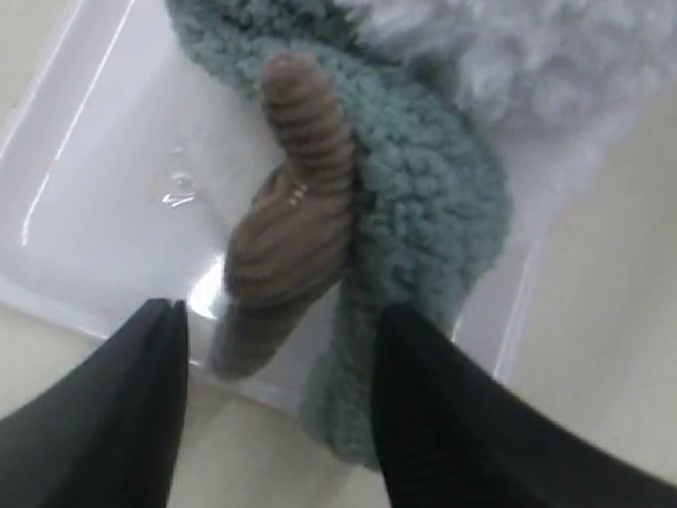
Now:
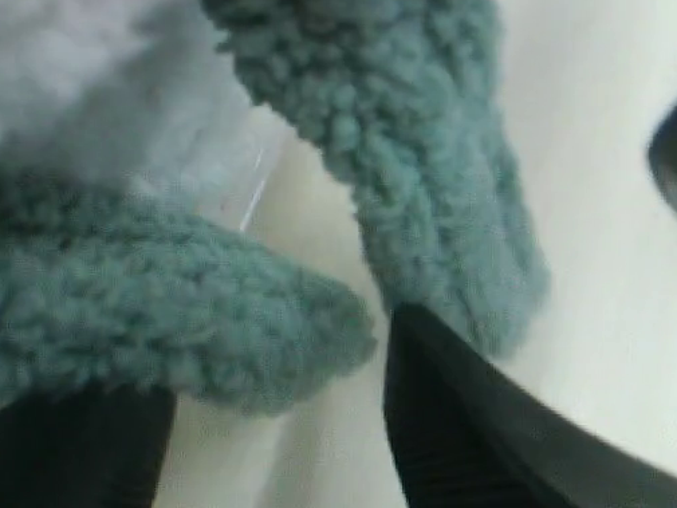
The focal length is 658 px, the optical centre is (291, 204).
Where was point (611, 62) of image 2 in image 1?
out of view
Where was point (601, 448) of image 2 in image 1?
on the gripper
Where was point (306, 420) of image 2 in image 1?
[535, 332]
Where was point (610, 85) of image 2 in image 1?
out of view
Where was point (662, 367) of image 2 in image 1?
out of view
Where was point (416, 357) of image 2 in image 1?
on the gripper
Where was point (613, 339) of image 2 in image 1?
out of view
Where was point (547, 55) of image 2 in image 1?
out of view
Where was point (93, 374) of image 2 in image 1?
on the gripper
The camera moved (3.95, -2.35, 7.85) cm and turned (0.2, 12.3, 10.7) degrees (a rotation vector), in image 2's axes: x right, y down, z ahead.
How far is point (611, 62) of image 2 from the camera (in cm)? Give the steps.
Same point in image 1: out of view, so can't triangulate
Depth: about 24.4 cm
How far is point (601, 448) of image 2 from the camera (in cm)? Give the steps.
Same point in image 1: it moves with the camera, so can't triangulate
Depth: about 7.3 cm
